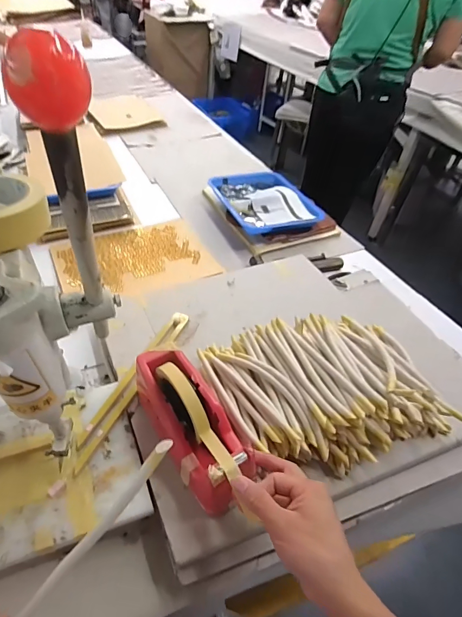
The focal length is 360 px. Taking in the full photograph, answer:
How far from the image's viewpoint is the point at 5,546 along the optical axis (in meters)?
0.351

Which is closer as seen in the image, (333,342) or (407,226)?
(333,342)

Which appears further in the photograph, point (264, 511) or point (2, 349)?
point (264, 511)

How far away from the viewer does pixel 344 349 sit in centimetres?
51.2

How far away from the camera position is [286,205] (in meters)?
0.944

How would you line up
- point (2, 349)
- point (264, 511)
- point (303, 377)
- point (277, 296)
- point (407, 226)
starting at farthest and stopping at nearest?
1. point (407, 226)
2. point (277, 296)
3. point (303, 377)
4. point (264, 511)
5. point (2, 349)

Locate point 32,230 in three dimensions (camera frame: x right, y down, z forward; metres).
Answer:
(-0.192, -0.075, 0.337)

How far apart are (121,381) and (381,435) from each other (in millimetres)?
359

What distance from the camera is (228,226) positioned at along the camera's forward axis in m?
0.945

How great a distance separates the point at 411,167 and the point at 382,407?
5.784ft

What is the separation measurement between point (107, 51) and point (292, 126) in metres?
1.162

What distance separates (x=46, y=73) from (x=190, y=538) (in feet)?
1.399

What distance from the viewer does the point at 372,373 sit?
47.8cm

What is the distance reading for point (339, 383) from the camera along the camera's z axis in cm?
46.1

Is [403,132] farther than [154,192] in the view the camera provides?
Yes

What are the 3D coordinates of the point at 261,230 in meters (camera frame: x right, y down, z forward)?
(0.067, -0.177, 0.888)

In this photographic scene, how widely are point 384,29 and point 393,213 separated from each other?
0.910m

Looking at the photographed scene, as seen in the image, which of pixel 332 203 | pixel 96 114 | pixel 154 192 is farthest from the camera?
pixel 332 203

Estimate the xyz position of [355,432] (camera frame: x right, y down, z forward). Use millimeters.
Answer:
(151, 154, 446)

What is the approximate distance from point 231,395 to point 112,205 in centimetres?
65.4

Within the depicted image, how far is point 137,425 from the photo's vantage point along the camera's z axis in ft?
1.562

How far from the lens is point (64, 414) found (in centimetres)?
45.9

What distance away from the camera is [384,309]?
0.722 meters
